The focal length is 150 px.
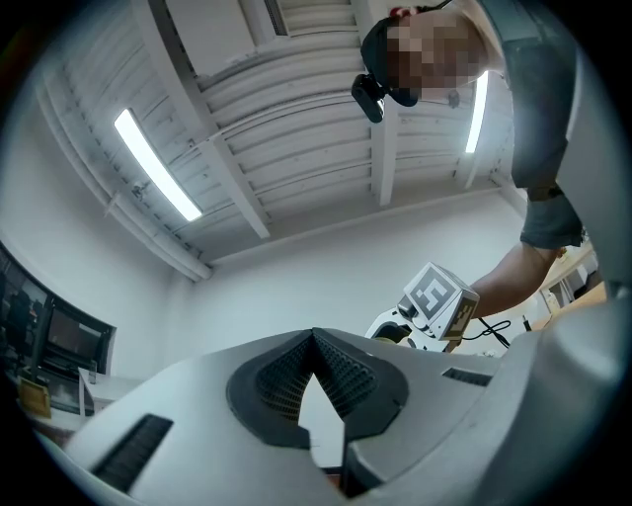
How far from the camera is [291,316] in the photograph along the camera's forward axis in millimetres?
1235

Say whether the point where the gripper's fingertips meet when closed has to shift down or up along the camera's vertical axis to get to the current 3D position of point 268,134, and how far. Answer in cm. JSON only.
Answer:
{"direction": "up", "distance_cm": 100.7}

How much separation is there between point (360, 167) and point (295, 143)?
2.227ft

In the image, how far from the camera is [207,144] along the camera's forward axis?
831 mm

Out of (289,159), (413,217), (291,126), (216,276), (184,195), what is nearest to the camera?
(184,195)

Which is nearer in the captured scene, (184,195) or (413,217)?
(184,195)

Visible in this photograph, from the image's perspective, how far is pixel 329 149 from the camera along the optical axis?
119.8 cm

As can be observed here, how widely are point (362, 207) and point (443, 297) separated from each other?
1.541m

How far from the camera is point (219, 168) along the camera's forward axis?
971mm

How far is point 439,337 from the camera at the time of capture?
0.135m

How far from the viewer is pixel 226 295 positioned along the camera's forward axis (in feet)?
4.955

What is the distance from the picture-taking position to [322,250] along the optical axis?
1527 mm

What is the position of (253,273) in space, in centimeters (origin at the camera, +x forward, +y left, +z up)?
(158.9, 68.0, -26.5)

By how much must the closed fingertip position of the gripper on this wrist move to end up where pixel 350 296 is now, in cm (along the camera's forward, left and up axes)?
(110.1, -29.6, -34.8)

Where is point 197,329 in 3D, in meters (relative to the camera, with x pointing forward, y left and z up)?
(1.331, 1.344, -0.920)

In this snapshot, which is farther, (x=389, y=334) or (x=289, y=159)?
(x=289, y=159)

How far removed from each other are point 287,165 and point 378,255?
1.188 m

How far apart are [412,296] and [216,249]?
7.084 ft

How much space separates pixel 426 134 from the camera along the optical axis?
1094 millimetres

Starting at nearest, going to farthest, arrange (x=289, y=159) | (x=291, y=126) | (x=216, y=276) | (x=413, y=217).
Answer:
(x=291, y=126) → (x=289, y=159) → (x=413, y=217) → (x=216, y=276)

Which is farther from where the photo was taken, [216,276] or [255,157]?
[216,276]

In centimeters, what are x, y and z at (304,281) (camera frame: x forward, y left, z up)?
(140.0, 9.1, -30.1)

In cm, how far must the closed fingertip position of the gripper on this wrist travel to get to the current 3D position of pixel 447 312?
16.0

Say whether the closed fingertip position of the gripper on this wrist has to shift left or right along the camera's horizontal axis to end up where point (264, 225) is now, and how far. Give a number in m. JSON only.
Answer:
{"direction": "left", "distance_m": 0.511}

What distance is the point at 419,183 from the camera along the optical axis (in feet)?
5.111

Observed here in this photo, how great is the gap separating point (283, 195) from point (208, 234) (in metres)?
1.122

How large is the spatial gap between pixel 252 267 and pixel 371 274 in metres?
1.278
